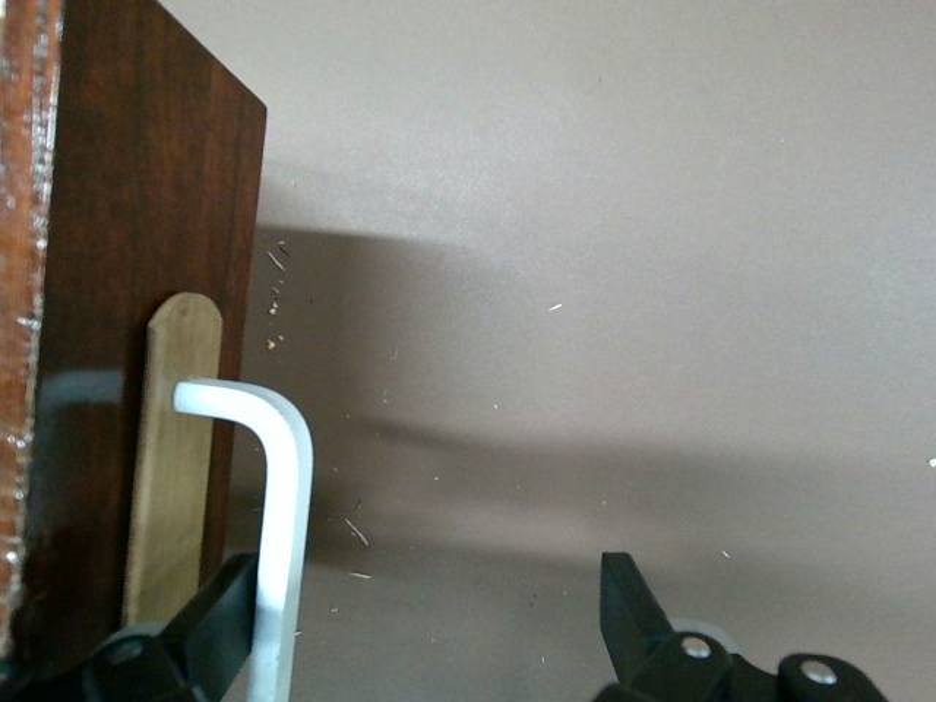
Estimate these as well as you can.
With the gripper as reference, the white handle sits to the left.
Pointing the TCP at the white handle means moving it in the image up.
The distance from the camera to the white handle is 134 mm.
